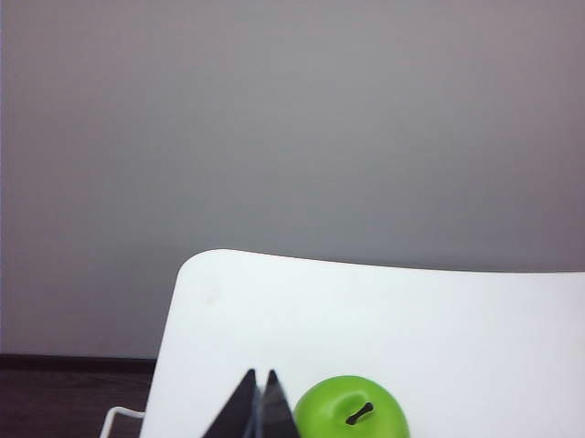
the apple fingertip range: 199 millimetres.
